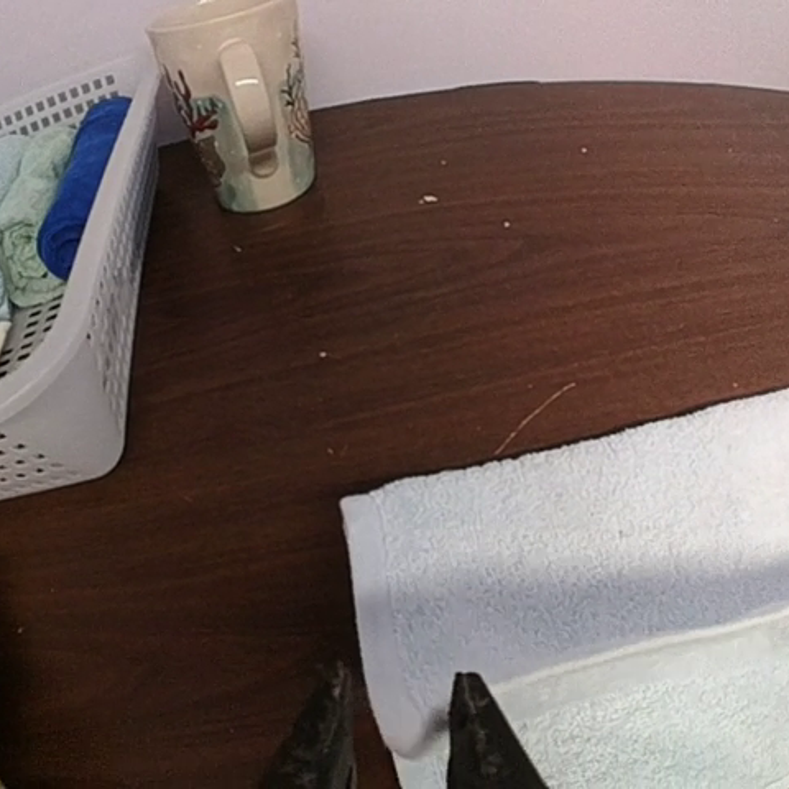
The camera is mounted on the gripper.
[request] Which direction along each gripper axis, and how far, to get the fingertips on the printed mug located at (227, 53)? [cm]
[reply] left 8.8, up 15.6 and forward 22.2
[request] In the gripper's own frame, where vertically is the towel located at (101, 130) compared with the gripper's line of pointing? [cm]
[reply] up 13.2
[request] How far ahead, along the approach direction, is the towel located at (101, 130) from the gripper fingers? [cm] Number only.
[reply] 28.8
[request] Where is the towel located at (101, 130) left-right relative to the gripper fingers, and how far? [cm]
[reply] left 20.1
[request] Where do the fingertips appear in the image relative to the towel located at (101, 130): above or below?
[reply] below
